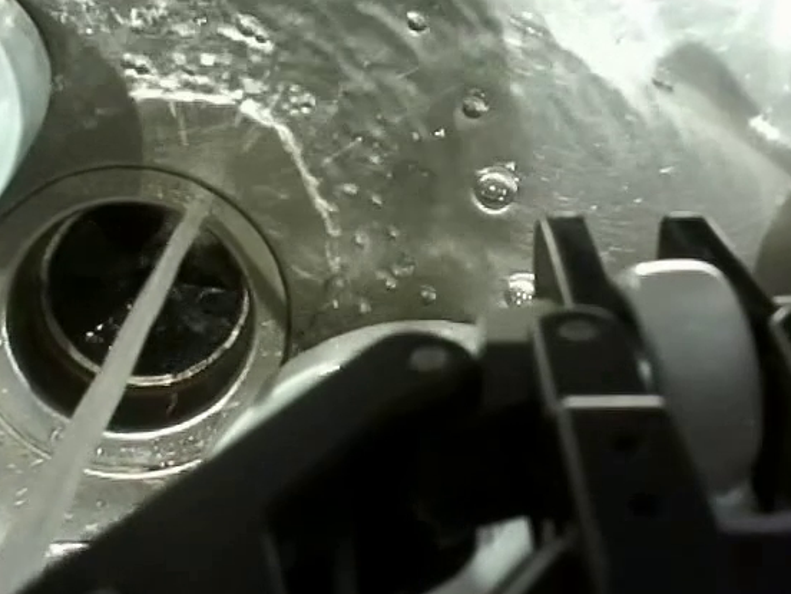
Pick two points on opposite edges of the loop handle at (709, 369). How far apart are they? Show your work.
True size: about 3.2 cm
Edge pixels: (669, 259), (750, 478)
Size in pixels = sqrt((750 - 669)^2 + (478 - 259)^2) = 233 px
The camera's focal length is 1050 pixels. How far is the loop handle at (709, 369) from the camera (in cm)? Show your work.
Depth = focal length * true size / size in pixels = 1050 * 3.2 / 233 = 14.4 cm
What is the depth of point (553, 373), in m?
0.119
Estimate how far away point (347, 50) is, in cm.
36.4
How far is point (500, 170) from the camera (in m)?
0.379
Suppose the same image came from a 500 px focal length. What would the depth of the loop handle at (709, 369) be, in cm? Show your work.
Depth = focal length * true size / size in pixels = 500 * 3.2 / 233 = 6.9 cm
